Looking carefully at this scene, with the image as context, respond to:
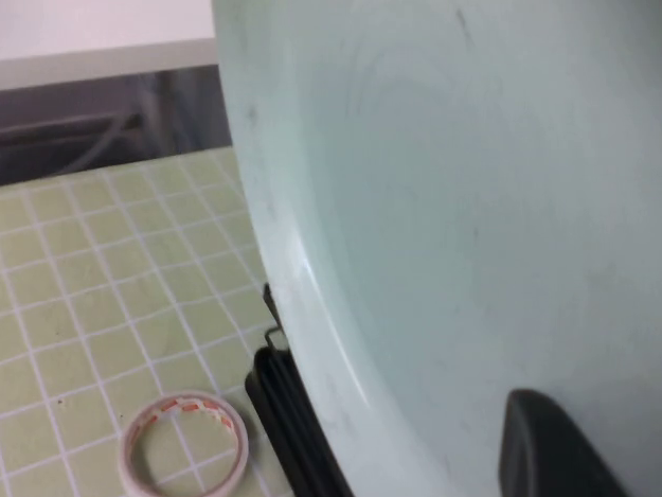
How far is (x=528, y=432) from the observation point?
0.322 feet

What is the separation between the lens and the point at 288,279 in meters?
0.202

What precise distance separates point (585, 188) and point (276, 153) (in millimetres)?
110

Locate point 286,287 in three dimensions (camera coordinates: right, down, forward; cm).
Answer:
(-1.4, 1.2, 20.2)

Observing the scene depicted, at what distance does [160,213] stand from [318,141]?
19.43 inches

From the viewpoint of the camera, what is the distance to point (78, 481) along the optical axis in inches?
17.82

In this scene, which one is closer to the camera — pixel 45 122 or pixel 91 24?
pixel 91 24

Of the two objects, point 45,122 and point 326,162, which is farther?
point 45,122

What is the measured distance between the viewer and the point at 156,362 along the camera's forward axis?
0.529 meters

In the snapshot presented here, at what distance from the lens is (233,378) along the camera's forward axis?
0.530 meters

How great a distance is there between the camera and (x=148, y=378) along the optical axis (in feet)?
1.700

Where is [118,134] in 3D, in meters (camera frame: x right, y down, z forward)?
(-0.563, -0.303, 1.714)

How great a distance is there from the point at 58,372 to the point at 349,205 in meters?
0.412

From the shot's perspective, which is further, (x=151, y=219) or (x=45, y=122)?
(x=45, y=122)

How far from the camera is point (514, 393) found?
0.113 m

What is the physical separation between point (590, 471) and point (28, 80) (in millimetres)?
708

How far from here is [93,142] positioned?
1.678 m

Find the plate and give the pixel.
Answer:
(466,208)
